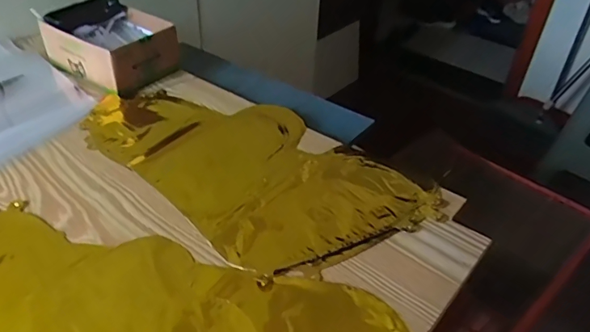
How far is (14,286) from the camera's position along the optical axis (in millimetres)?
406

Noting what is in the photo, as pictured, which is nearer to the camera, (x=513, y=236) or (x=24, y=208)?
(x=24, y=208)

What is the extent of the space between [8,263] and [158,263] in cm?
14.0

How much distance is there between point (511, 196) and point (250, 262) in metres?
0.740

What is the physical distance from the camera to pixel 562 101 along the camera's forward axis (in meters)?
2.507

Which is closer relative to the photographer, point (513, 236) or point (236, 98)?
point (236, 98)

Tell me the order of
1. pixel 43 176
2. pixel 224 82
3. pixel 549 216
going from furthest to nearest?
pixel 549 216
pixel 224 82
pixel 43 176

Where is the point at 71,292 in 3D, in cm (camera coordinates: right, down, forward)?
(-19.9, 11.3, 40.6)

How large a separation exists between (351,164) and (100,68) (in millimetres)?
380

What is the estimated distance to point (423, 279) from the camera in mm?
439

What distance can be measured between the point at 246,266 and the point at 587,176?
6.355 ft

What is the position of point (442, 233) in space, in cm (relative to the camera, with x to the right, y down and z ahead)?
(14.7, 6.8, 48.8)

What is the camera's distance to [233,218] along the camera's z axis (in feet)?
1.586

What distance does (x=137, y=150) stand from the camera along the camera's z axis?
58.7 cm

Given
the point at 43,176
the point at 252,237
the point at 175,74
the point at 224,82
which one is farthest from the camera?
the point at 224,82

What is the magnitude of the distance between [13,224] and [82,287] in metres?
0.123

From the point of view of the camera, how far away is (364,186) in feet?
1.737

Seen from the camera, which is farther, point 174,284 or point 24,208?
point 24,208

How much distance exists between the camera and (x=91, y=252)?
44.4 cm

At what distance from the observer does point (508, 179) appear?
0.998 metres

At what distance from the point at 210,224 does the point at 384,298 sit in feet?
0.597

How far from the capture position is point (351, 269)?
444mm

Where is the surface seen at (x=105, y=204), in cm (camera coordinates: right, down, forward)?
(-20.5, 4.2, 50.0)
